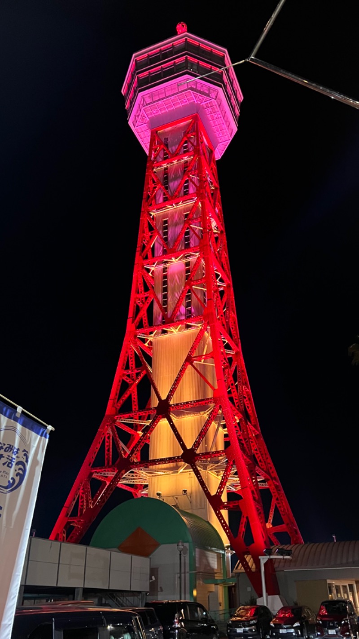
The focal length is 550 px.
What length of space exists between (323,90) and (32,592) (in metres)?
21.8

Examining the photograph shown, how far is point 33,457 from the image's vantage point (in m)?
5.66

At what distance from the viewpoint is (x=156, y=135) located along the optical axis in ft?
154

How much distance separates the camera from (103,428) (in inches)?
1405

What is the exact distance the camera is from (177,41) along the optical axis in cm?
4884

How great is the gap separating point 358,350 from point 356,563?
9.85 m

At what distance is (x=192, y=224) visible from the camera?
4156 centimetres

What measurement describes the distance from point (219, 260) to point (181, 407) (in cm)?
1358

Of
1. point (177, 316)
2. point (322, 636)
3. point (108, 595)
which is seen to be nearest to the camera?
point (322, 636)

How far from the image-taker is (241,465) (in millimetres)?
29469

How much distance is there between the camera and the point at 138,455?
3569 cm

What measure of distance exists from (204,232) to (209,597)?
23143 millimetres

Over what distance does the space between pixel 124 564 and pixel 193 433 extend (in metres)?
12.4

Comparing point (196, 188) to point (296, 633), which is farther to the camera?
point (196, 188)

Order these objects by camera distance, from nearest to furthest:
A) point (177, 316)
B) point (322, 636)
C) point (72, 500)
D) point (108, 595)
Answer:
1. point (322, 636)
2. point (108, 595)
3. point (72, 500)
4. point (177, 316)

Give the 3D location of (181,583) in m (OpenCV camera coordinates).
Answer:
(0.11, 12.01, 25.22)

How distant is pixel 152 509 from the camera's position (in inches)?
1097

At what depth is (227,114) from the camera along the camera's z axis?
48.9 meters

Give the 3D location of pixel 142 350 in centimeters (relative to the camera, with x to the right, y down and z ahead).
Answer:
(-291, 242, 4297)

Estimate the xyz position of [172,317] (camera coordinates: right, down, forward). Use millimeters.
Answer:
(-508, -139, 37969)

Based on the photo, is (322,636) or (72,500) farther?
(72,500)

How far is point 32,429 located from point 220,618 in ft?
84.1

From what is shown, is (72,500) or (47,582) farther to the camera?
(72,500)
